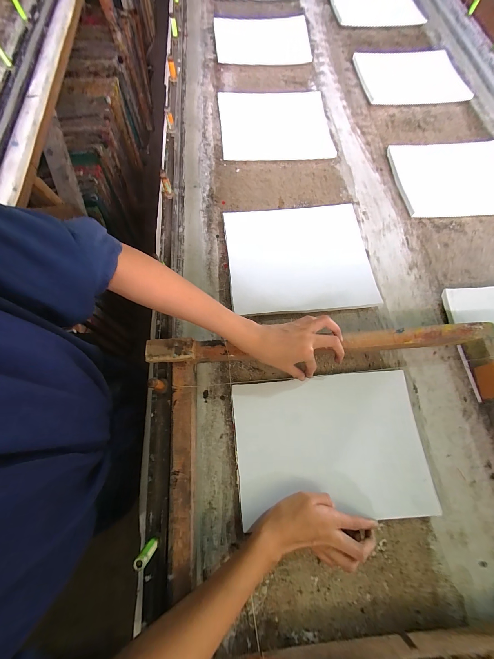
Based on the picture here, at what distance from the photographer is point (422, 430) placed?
0.373 m

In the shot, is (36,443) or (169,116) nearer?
(36,443)

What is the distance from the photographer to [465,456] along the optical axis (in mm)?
361

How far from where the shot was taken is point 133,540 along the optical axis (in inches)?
38.91

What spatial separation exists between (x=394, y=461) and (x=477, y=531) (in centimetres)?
13.9

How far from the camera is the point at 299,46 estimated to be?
2.304 ft

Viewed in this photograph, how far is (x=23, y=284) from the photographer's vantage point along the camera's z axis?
0.195m

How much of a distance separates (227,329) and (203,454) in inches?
7.66

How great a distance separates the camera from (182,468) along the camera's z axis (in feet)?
0.999

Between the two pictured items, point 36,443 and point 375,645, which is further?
point 375,645

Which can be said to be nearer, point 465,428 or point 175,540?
point 175,540

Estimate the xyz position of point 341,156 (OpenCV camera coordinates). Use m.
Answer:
(0.226, -0.413, 0.566)

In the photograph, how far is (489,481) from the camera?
350 millimetres

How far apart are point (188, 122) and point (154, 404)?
664 mm

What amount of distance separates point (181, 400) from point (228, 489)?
0.476ft

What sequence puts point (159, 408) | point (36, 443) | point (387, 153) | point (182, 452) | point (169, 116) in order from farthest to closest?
point (387, 153) > point (169, 116) > point (159, 408) > point (182, 452) > point (36, 443)

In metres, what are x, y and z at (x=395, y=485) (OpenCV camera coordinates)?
(0.211, 0.221, 0.337)

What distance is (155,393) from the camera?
346 millimetres

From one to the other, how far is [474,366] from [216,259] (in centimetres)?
47.5

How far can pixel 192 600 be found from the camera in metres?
0.243

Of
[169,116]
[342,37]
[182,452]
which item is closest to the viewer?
[182,452]

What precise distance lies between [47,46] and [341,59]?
822 mm

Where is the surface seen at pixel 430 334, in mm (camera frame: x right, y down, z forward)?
(287, 7, 372)
